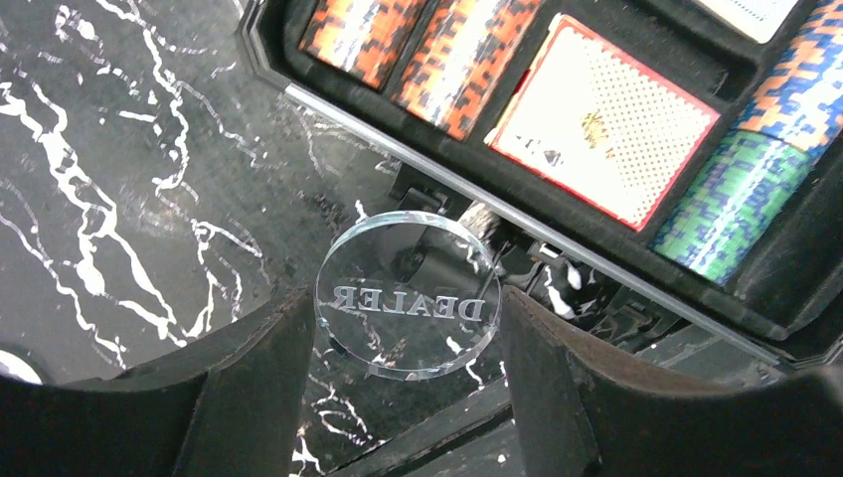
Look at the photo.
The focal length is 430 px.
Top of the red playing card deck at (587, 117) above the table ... 0.03 m
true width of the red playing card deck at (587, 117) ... 0.09 m
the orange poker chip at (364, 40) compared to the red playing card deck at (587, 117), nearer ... The orange poker chip
